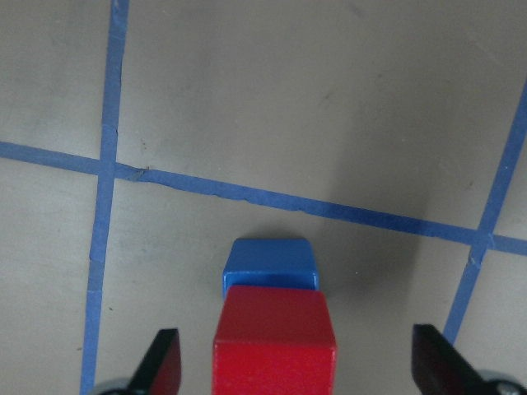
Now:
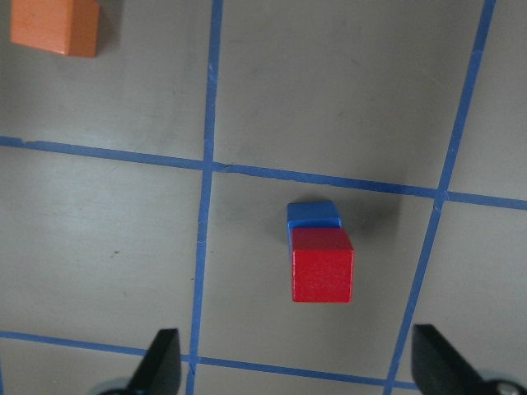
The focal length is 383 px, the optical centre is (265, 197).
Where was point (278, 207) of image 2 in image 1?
[220, 244]
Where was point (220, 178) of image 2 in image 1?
[126, 189]
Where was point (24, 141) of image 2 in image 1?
out of view
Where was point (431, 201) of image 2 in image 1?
[467, 248]
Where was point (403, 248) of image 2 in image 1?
[417, 322]
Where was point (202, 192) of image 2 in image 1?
[96, 210]
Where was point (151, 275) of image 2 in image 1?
[14, 338]
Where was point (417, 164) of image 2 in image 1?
[448, 189]
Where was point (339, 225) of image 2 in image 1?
[314, 286]
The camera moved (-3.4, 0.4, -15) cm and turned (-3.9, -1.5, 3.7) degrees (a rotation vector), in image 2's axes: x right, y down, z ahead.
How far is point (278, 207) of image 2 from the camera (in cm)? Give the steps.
In image 1: (220, 244)
Lens distortion: small
With the camera's turn undone = (220, 244) rotated by (3.9, 1.5, -3.7) degrees = (233, 220)
Disparity in x = 233 - 278 = -45 px
Pixels from centre = 233 - 265 = -32 px
Depth = (focal length * move right - pixels from centre * move ahead) / disparity = (383 * (-3.4) - (-32) * (-15)) / (-45) = (-1302.2 - 480) / (-45) = -1782.2 / (-45) = 39.6 cm
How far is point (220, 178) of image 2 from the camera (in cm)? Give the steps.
In image 1: (126, 189)
Lens distortion: small
With the camera's turn undone = (126, 189) rotated by (3.9, 1.5, -3.7) degrees = (136, 172)
Disparity in x = 136 - 220 = -84 px
Pixels from centre = 136 - 265 = -129 px
Depth = (focal length * move right - pixels from centre * move ahead) / disparity = (383 * (-3.4) - (-129) * (-15)) / (-84) = (-1302.2 - 1935) / (-84) = -3237.2 / (-84) = 38.5 cm
